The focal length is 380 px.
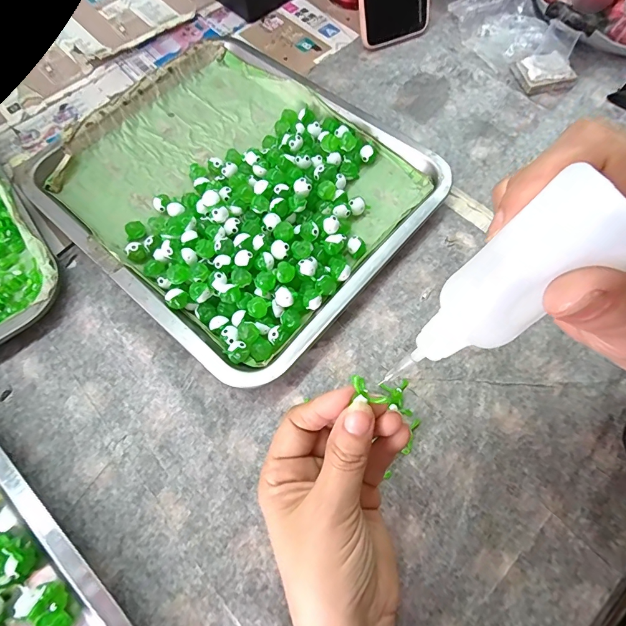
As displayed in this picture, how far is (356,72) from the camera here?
0.41m

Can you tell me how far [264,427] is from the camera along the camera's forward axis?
0.27 metres

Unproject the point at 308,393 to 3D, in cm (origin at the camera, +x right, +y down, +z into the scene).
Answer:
(-0.3, 5.8, 28.0)

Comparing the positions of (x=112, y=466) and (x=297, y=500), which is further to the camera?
(x=112, y=466)

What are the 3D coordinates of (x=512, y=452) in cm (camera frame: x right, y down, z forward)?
(13.4, 9.3, 25.7)

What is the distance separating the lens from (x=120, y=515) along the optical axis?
253mm

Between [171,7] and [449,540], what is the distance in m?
0.61

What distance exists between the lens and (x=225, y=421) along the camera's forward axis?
0.28m

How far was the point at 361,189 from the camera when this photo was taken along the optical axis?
0.35 m

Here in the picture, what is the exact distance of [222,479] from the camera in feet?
0.85

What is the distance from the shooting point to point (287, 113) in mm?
368

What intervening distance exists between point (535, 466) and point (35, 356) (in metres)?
0.37

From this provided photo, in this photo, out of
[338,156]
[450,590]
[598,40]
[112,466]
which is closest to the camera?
[450,590]

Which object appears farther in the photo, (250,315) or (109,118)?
(109,118)

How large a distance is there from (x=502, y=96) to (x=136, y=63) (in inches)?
15.38

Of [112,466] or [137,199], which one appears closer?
[112,466]

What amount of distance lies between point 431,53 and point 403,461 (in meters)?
0.41

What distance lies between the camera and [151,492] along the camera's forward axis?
0.844 feet

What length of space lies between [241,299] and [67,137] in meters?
0.24

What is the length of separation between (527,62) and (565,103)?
56mm

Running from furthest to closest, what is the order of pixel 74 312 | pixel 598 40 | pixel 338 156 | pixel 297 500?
pixel 598 40, pixel 338 156, pixel 74 312, pixel 297 500

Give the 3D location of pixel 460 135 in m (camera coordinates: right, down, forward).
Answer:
(0.141, -0.169, 0.366)

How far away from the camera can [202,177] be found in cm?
34.9
